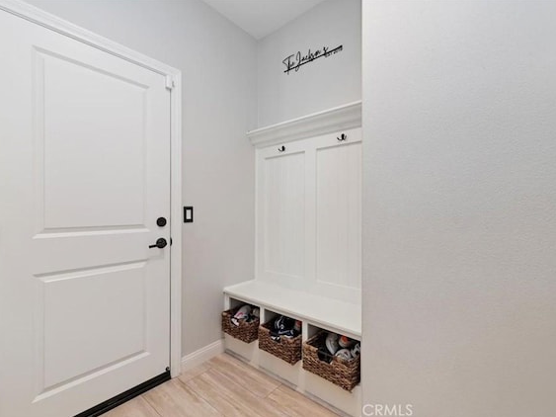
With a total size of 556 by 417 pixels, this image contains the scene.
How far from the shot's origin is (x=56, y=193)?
137 cm

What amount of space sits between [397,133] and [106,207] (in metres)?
1.53

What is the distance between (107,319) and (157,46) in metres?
1.68

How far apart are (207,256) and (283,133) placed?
43.4 inches

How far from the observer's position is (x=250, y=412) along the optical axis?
151 centimetres

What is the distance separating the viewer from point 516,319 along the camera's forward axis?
842mm

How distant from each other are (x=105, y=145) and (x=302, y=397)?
185cm

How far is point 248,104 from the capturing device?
7.74 ft

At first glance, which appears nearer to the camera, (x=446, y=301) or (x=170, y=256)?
(x=446, y=301)

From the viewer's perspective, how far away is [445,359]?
0.96m

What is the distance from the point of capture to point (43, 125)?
1.33 m

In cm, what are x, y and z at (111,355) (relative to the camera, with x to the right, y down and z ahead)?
(-94, 83, 156)

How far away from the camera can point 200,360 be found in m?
1.98

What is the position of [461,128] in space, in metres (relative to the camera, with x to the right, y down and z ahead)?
(0.63, -0.27, 0.93)

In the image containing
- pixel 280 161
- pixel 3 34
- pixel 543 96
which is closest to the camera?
pixel 543 96

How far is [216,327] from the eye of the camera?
6.88ft

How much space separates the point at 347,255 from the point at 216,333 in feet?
3.81

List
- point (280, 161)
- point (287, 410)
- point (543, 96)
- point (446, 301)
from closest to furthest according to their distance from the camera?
point (543, 96)
point (446, 301)
point (287, 410)
point (280, 161)

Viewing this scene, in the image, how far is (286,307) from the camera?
1764 mm

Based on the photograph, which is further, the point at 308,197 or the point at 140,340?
the point at 308,197

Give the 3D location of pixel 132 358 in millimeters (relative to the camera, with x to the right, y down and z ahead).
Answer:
(-871, 898, 1651)

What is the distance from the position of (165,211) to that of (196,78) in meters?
0.98
